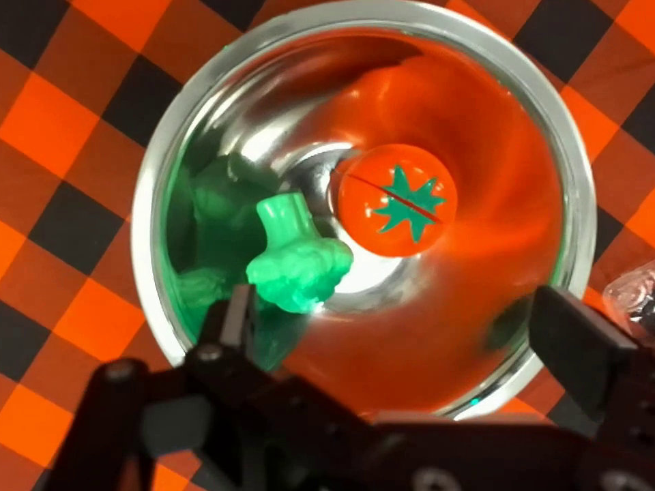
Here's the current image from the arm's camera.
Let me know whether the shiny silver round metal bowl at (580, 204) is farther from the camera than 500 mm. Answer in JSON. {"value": false}
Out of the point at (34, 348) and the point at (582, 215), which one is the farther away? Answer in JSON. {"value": "point at (34, 348)"}
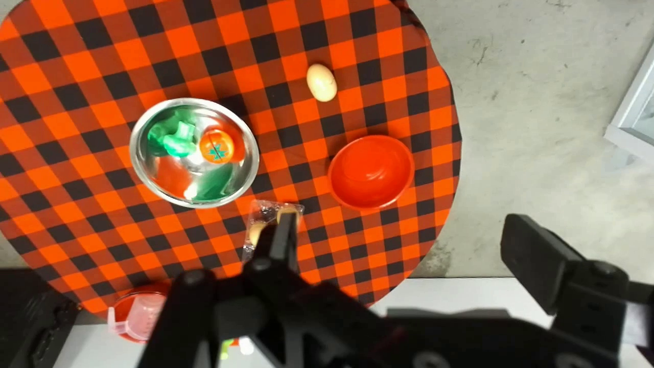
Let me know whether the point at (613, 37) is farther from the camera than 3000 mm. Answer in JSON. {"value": false}
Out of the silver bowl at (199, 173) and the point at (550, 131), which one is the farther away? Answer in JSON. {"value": "point at (550, 131)"}
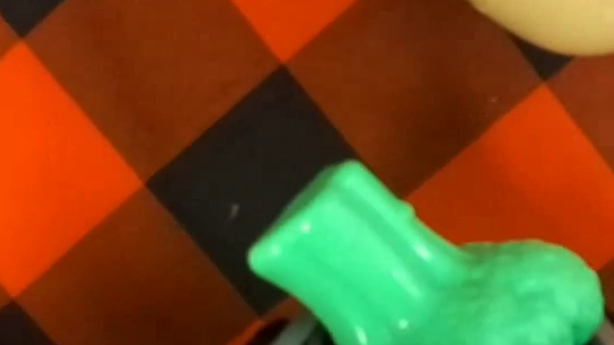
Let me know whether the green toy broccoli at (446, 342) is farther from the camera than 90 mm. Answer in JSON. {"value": true}
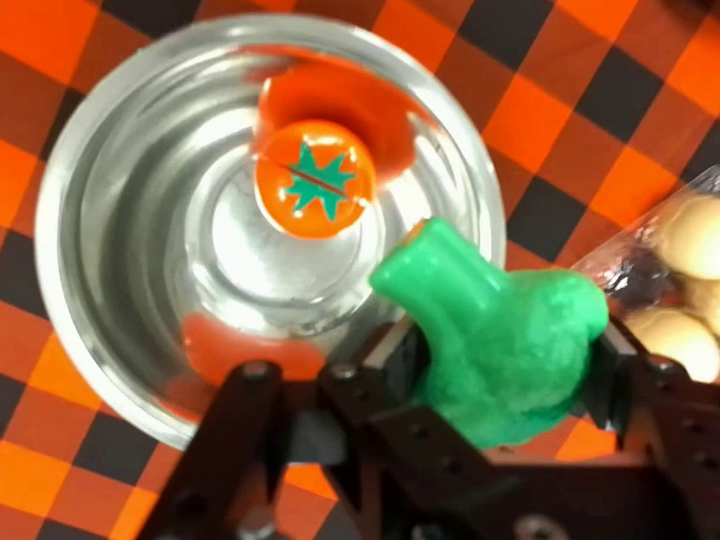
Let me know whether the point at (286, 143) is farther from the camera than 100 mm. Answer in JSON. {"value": true}
